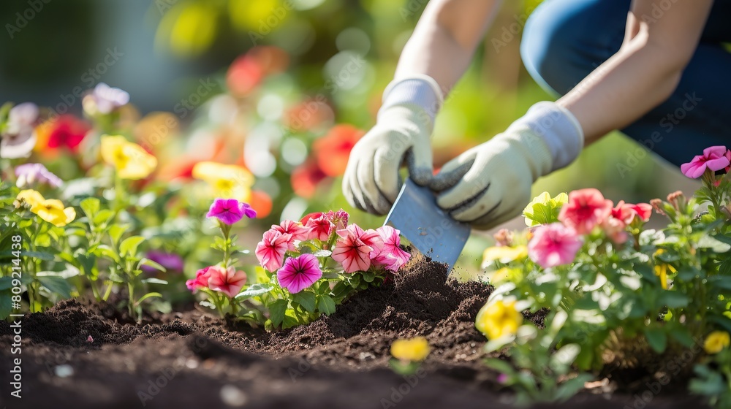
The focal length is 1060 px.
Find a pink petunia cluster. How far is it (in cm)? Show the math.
Position in the image: (324, 237)
Edges: (255, 253), (400, 244)
Size in pixels = sqrt((400 - 255)^2 + (253 - 244)^2) = 145 px
Actual size ≈ 15.1 cm
Distance from the camera = focal length * actual size / size in pixels = 1060 * 15.1 / 145 = 110.4 cm
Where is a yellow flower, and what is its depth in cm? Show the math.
Position in the image: (225, 180)
Edges: (193, 166), (251, 190)
Size in pixels = sqrt((251 - 193)^2 + (190 - 166)^2) = 63 px
Actual size ≈ 8.0 cm
Distance from the camera = focal length * actual size / size in pixels = 1060 * 8.0 / 63 = 134.6 cm
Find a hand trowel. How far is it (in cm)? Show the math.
Position in the image: (428, 224)
Edges: (398, 193), (458, 257)
Size in pixels = sqrt((458 - 398)^2 + (257 - 193)^2) = 88 px
Actual size ≈ 9.7 cm
Distance from the camera = focal length * actual size / size in pixels = 1060 * 9.7 / 88 = 116.8 cm
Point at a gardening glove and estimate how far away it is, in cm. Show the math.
Position in the image: (509, 167)
Edges: (444, 209), (574, 117)
Size in pixels = sqrt((574 - 444)^2 + (209 - 117)^2) = 159 px
Actual size ≈ 18.3 cm
Distance from the camera = focal length * actual size / size in pixels = 1060 * 18.3 / 159 = 122.0 cm
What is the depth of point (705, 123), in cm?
139.4
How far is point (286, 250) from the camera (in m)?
1.121
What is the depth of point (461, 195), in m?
1.189
